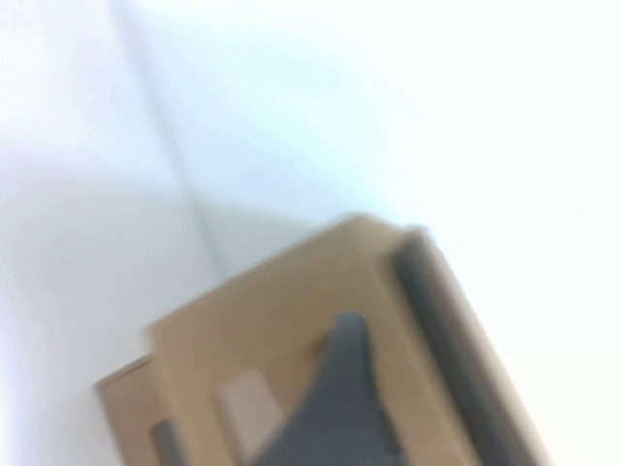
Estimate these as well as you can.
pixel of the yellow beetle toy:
yellow beetle toy not found
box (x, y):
column 251, row 319
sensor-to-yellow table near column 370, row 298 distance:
can't see any yellow table
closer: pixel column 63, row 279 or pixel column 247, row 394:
pixel column 247, row 394
